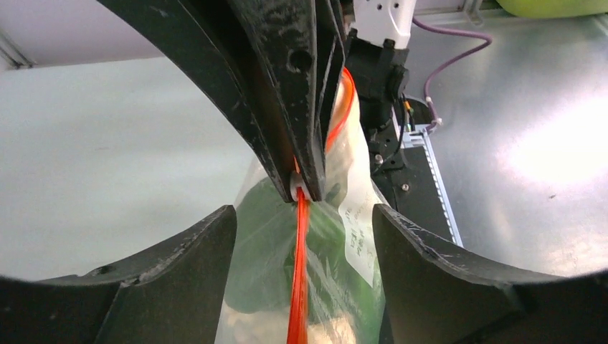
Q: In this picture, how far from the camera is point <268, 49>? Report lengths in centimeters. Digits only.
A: 9.9
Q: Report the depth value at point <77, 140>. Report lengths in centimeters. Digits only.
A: 52.8
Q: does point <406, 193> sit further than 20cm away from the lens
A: Yes
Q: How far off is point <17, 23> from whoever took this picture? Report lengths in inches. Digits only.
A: 25.8
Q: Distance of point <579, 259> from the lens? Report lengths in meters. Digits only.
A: 0.350
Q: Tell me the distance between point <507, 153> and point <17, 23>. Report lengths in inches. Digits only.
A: 38.4
